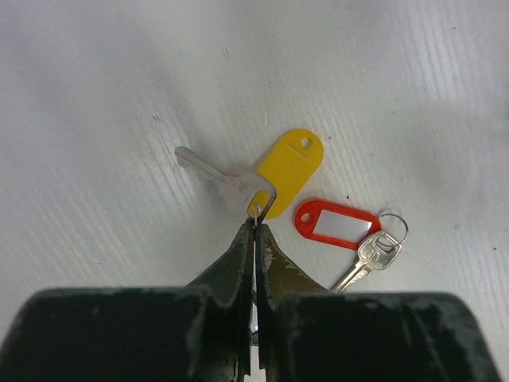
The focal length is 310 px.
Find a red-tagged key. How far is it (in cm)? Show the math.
Location: (322, 220)
Endpoints: (332, 244), (342, 205)
Span in the image = sqrt((342 - 332)^2 + (244 - 205)^2) = 40 px
Actual span ≈ 2.2 cm
Depth = focal length * actual span / span in the image = 310 * 2.2 / 40 = 17.1 cm
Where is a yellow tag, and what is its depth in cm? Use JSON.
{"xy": [292, 161], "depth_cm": 15.1}
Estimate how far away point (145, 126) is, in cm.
14.4
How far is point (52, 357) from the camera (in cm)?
2.9
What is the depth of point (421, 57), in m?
0.146
